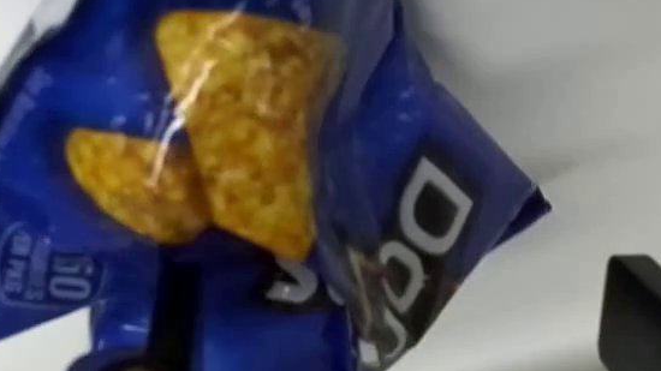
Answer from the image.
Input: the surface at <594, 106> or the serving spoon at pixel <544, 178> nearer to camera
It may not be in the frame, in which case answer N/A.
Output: N/A
Input: Give a pixel on a packet, and its distance along the optical axis in inches. It may not be in the frame, in which case answer N/A.
Output: <234, 95>, 5 inches
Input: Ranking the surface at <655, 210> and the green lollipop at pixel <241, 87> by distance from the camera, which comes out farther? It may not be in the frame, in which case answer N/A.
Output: N/A
